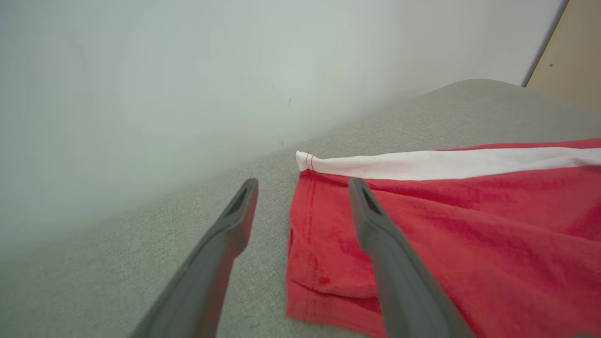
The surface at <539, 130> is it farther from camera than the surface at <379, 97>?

no

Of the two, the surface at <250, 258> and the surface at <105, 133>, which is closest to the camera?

the surface at <250, 258>

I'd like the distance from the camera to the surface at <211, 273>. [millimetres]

65 millimeters

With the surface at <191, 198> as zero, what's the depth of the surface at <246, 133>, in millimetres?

177 millimeters

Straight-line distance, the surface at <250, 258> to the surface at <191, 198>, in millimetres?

101 millimeters

